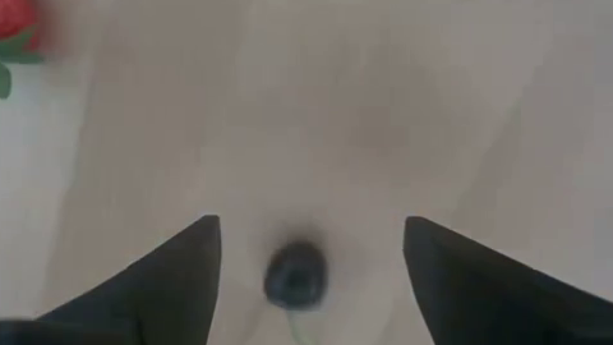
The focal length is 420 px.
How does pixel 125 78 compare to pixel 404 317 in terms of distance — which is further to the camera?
pixel 404 317

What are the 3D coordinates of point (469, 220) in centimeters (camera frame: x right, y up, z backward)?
(5.8, -1.7, -15.5)

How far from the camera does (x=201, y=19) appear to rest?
13.7 centimetres

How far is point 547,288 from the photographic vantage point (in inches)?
2.95

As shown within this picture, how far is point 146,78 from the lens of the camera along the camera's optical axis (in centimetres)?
14.3

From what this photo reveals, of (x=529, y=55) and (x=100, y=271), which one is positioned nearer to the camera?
(x=529, y=55)

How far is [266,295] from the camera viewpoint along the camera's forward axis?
16.6cm

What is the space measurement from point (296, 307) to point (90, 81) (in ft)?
0.375

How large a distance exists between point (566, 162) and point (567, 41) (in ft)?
0.131

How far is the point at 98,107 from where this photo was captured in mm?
146

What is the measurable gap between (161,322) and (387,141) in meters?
0.100

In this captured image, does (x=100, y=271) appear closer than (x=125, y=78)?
No

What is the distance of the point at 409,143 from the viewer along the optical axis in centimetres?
14.8

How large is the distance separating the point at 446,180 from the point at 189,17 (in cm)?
10.5

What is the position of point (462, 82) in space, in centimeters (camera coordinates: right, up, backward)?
(5.1, 3.0, -14.2)

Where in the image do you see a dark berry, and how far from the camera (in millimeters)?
[296,274], 155 millimeters

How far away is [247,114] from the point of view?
14.6cm

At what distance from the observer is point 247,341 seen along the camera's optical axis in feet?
0.567
